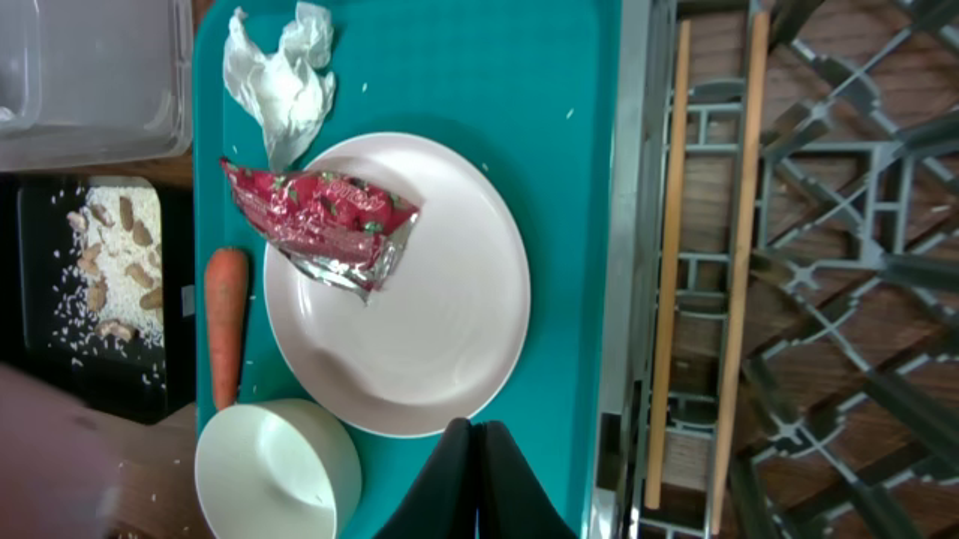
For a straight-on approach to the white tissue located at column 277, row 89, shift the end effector 12.7 centimetres to the left and 4.7 centimetres up.
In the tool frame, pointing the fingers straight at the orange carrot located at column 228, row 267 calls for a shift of 17.7 centimetres to the left and 7.1 centimetres down.
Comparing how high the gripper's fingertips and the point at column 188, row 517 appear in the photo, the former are higher.
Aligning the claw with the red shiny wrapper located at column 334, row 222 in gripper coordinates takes 8.5 centimetres to the left and 2.5 centimetres down.
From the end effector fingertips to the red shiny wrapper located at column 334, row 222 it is 22.2 centimetres.
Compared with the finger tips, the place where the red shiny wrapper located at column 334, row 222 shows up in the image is higher.
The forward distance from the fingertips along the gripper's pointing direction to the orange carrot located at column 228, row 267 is 24.0 centimetres.
